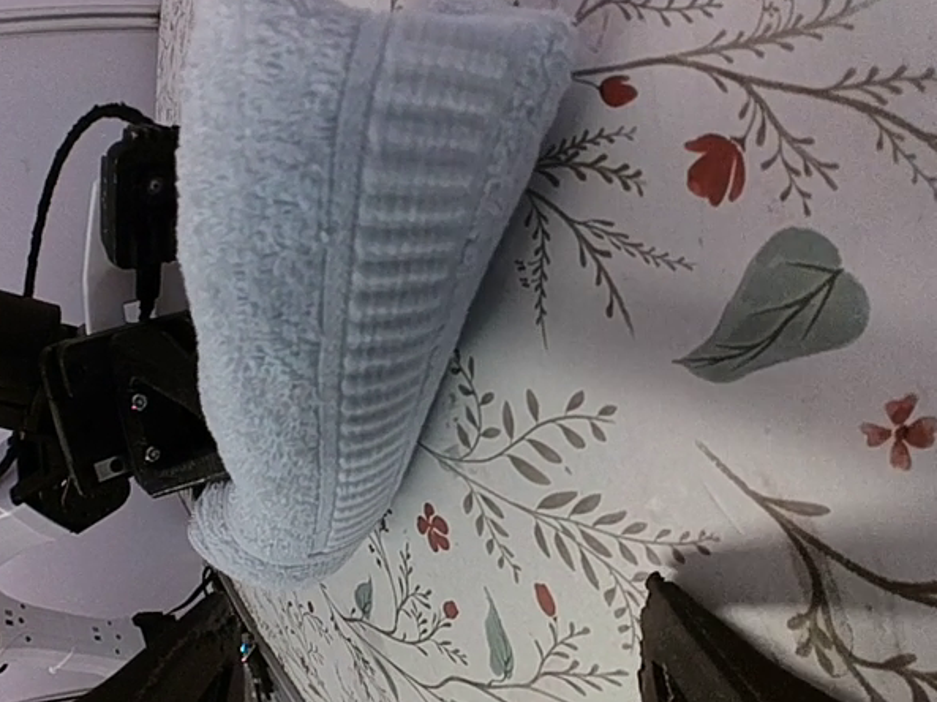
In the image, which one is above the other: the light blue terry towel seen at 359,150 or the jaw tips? In the image, the light blue terry towel seen at 359,150 is above the jaw tips.
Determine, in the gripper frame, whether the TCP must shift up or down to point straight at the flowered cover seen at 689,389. In the gripper's frame, the vertical direction toward the flowered cover seen at 689,389 is up.
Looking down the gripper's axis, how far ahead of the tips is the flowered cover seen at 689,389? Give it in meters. About 0.012 meters, forward only.
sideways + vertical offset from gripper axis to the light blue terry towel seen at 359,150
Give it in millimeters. Aligning the claw with the light blue terry towel seen at 359,150 in the end effector's frame takes 13 millimeters to the left and 81 millimeters up.
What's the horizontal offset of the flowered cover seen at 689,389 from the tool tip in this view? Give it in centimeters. 4.3 centimeters to the right to line up with the flowered cover seen at 689,389.
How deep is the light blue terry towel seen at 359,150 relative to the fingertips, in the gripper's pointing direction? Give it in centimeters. It's 2.0 centimeters.
